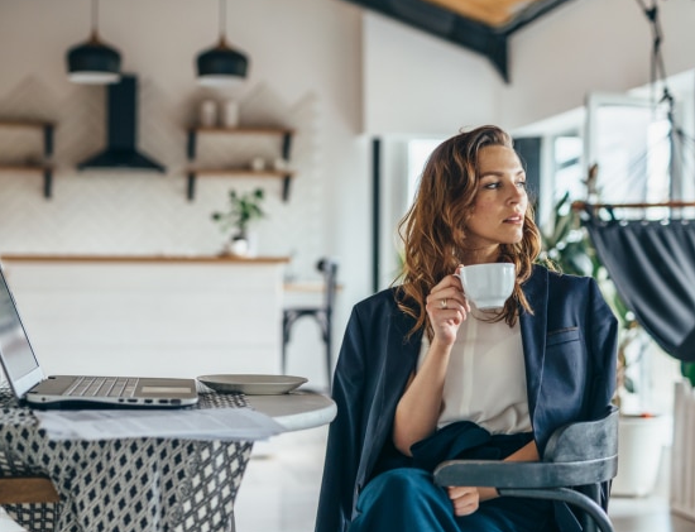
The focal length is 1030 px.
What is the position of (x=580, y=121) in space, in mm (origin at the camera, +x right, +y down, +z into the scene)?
(1569, -970, 6943)

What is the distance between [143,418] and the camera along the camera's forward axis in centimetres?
145

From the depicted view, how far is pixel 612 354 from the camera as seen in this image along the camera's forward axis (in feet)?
6.19

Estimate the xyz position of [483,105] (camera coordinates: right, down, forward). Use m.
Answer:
(1.07, -1.26, 8.10)

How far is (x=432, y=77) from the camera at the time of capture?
26.4ft

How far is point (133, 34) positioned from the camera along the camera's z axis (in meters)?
7.91

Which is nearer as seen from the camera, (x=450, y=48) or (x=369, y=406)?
(x=369, y=406)

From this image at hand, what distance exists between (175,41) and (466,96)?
2.32m

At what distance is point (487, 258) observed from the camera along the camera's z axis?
2.01 metres

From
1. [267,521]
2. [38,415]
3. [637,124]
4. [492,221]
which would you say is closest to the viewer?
[38,415]

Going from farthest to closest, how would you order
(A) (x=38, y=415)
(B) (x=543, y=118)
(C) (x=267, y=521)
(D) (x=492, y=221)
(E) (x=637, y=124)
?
(B) (x=543, y=118)
(E) (x=637, y=124)
(C) (x=267, y=521)
(D) (x=492, y=221)
(A) (x=38, y=415)

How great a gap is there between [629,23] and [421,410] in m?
4.40

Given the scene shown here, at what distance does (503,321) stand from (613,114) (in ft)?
11.7

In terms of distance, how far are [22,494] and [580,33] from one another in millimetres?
5593

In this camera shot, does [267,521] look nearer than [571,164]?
Yes

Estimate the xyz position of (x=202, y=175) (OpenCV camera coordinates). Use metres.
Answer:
(-1.11, -0.70, 7.87)

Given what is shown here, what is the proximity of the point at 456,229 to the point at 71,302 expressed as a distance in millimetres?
3895

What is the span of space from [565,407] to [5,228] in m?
6.61

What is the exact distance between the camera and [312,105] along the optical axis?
8114mm

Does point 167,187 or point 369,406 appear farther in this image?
point 167,187

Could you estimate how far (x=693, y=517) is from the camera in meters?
4.05

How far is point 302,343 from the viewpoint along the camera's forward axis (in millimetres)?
8017

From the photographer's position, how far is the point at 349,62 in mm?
8197
